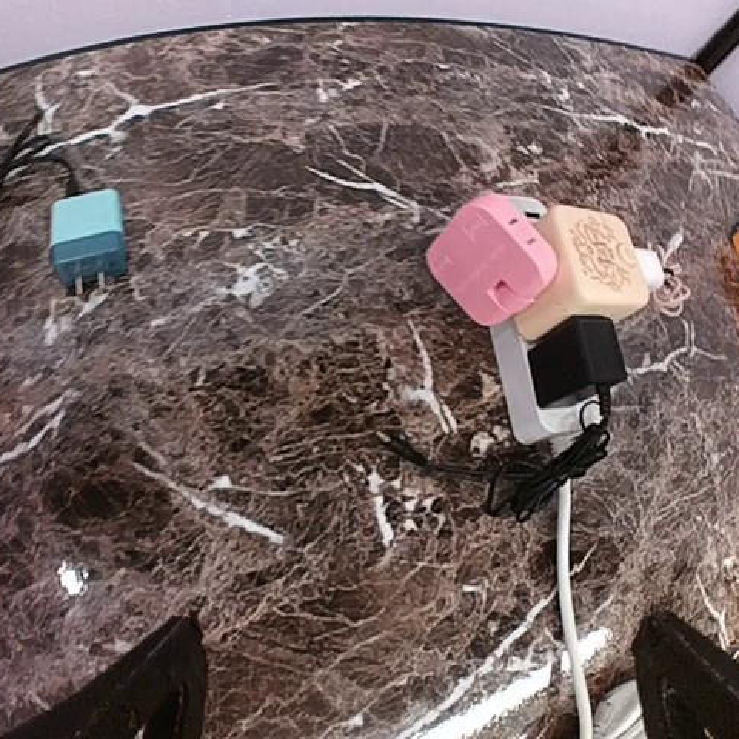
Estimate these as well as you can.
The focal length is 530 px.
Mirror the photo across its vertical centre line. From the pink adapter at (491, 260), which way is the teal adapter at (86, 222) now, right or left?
right
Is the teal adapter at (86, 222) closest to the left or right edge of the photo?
left
